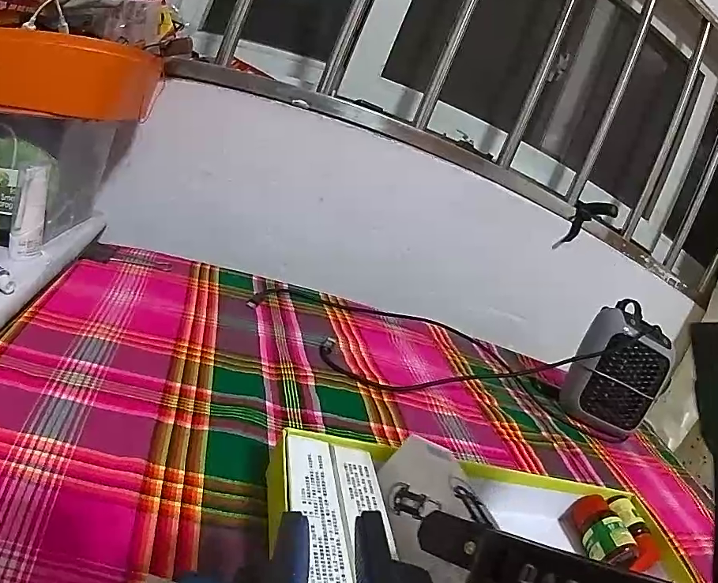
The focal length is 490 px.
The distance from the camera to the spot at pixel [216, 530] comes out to 0.197 metres.
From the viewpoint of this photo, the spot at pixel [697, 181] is 0.814 metres away.
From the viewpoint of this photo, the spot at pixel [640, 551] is 0.255 metres away.
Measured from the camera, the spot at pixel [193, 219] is 0.632 metres away.
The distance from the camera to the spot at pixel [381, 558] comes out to 0.090 metres.
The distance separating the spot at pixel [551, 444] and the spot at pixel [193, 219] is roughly 0.519 metres.
